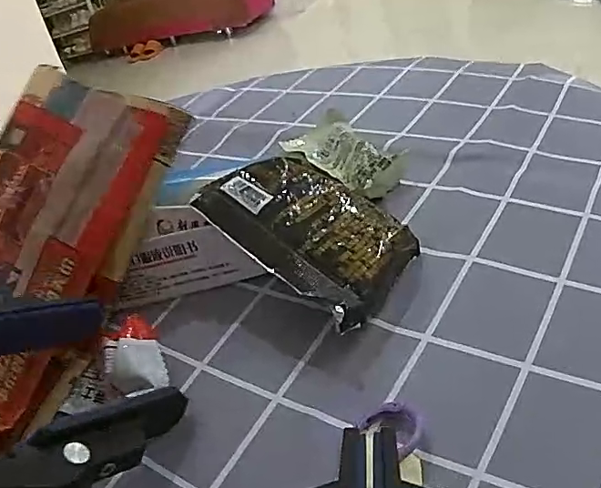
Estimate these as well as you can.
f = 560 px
When the spot at (135, 380) and the spot at (17, 289) are compared by camera distance, the farther is the spot at (17, 289).
The depth of the spot at (118, 21) is 3.041 meters.
The spot at (410, 79) sits 0.319 meters from the camera.
The range from the camera to the spot at (413, 443) is 0.145 meters.
In camera coordinates, the spot at (178, 452) has a depth of 0.162 meters.
